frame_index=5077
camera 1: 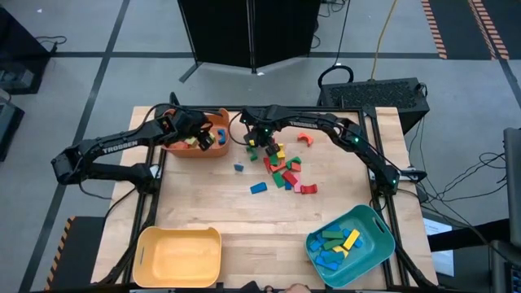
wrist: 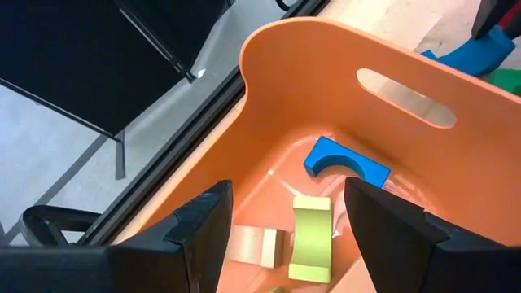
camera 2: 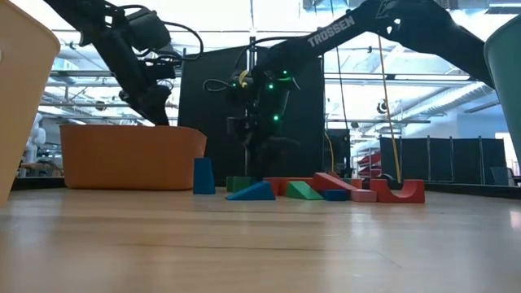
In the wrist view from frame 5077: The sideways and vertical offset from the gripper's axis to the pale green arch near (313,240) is 1.1 inches to the right and 3.1 inches down.
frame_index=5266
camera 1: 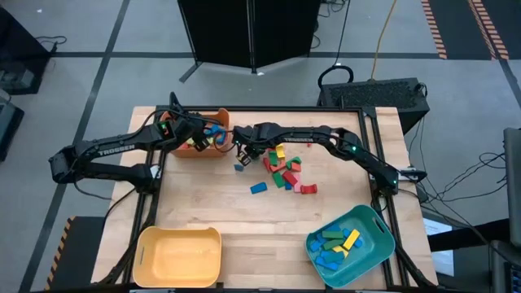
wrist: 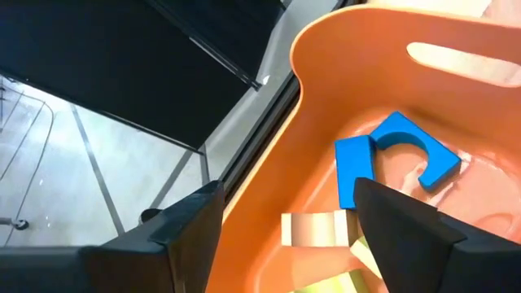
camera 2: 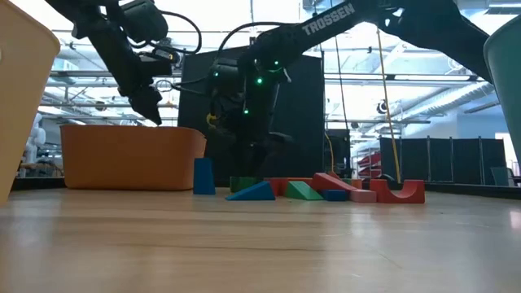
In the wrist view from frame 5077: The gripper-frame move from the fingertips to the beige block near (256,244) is 0.6 inches to the left, 3.4 inches down and 2.9 inches forward.
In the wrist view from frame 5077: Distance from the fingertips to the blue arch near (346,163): 4.9 inches.
